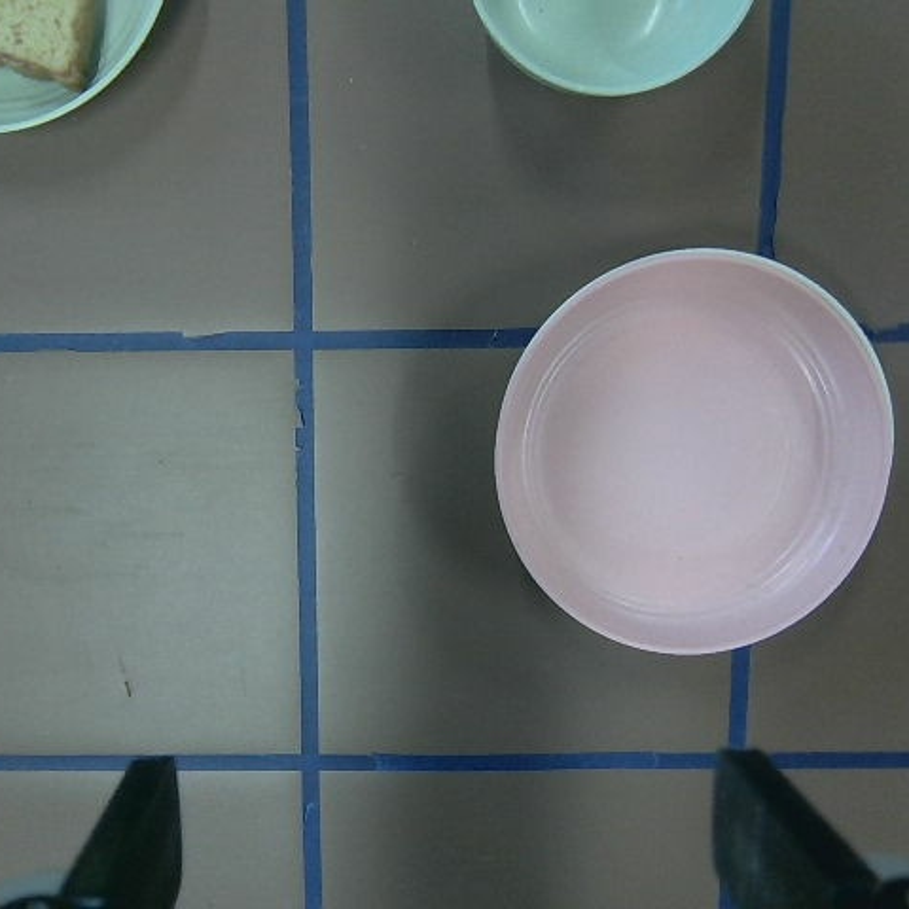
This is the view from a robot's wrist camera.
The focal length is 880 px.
- offset from gripper axis to the pink plate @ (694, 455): Right 157 mm, up 24 mm.
- the pink plate camera range: 470 mm.
